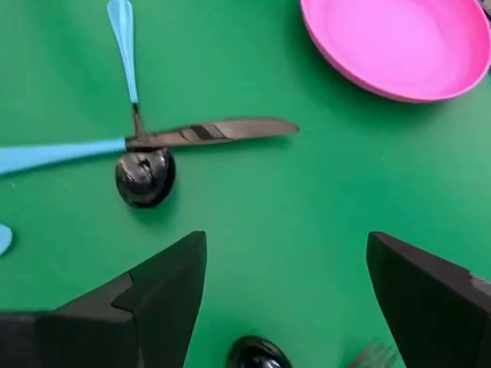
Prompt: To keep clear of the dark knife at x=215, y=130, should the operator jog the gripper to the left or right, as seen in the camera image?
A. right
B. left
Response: A

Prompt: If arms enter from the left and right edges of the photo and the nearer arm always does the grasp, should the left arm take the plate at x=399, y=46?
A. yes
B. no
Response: B

